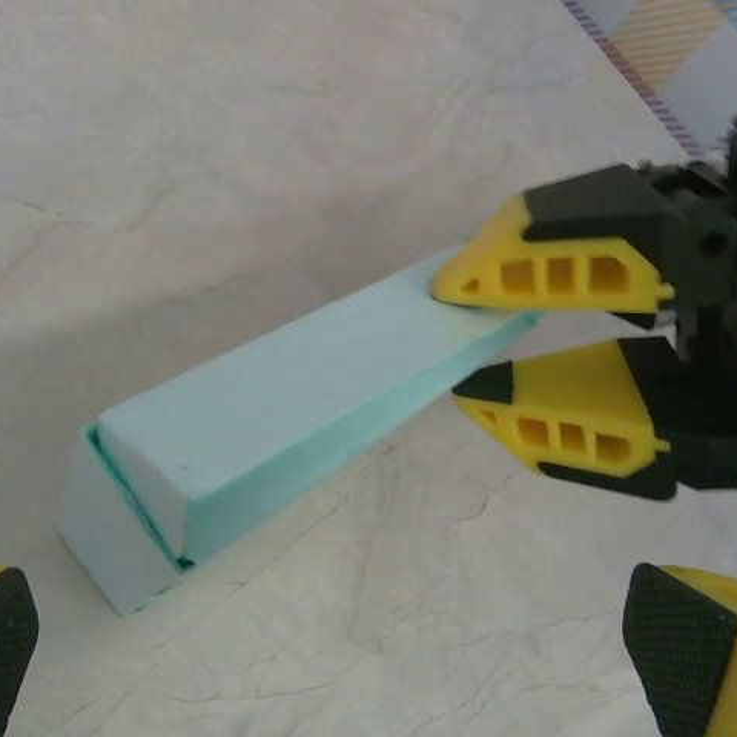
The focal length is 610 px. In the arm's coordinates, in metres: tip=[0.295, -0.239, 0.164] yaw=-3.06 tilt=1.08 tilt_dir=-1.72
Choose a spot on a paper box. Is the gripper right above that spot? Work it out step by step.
Paper box: at (290, 416)
Spot straight below the gripper: (164, 686)
Error right in the image ≈ 0.003 m
Error up in the image ≈ 0.047 m
Image right, in the arm's axes = (cos(yaw), sin(yaw)) = (cos(-3.06), sin(-3.06)) = (-0.997, -0.082)
Image up, in the arm's axes = (-sin(yaw), cos(yaw)) = (0.082, -0.997)
Move = error right * image right + error up * image up = 0.003 * (-0.997, -0.082) + 0.047 * (0.082, -0.997) = (0.001, -0.047) m
Target = tip + move = (0.295, -0.239) + (0.001, -0.047) = (0.296, -0.286) m
Length of the move = sqrt(0.001^2 + (-0.047)^2) = 0.047 m
Lined up (within 0.02 m)? 0.047 >= 0.02, so no
